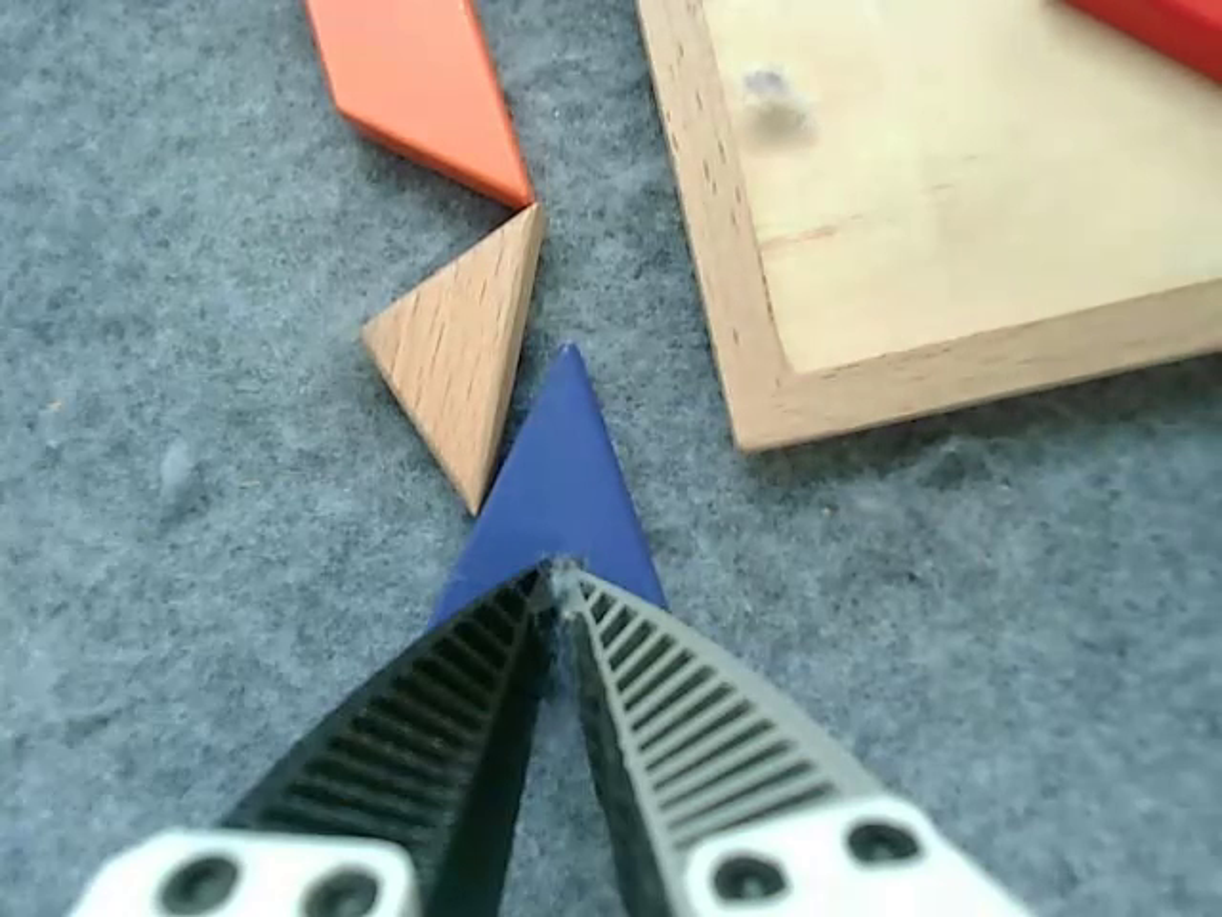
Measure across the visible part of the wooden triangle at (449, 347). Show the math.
True span: about 2.4 cm
Endpoints: (363, 330), (517, 361)
Span in pixels = sqrt((517 - 363)^2 + (361 - 330)^2) = 157 px
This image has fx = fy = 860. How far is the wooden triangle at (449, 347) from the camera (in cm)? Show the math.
Distance from the camera = focal length * true span / span in pixels = 860 * 2.4 / 157 = 13.1 cm
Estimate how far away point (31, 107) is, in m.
0.153
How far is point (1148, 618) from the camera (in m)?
0.125
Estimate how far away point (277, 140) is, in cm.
14.7
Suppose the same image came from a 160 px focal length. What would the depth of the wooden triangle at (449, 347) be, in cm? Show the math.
Distance from the camera = focal length * true span / span in pixels = 160 * 2.4 / 157 = 2.4 cm
